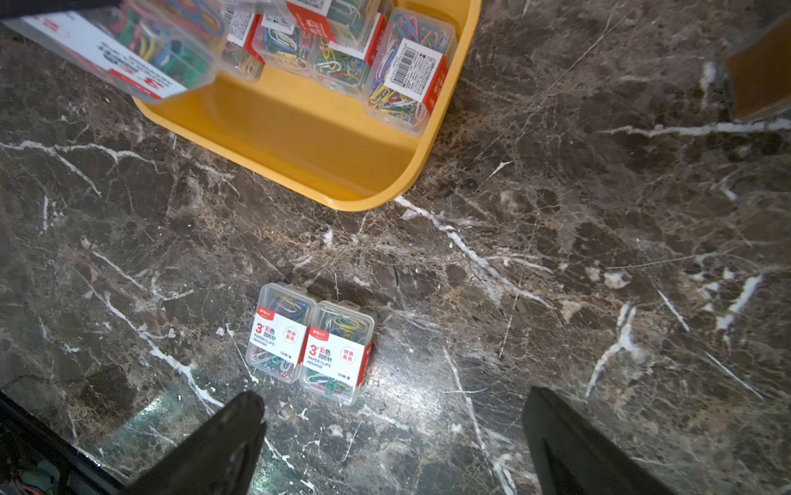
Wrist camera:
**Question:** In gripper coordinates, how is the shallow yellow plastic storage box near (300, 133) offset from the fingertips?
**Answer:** My fingers reach the shallow yellow plastic storage box near (300, 133) once I move 8.5 centimeters to the left, 6.2 centimeters up and 19.6 centimeters forward.

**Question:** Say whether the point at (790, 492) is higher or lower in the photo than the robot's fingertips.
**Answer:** The point at (790, 492) is lower in the photo.

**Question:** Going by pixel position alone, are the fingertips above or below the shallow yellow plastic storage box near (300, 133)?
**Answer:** In the frame, the fingertips are below the shallow yellow plastic storage box near (300, 133).

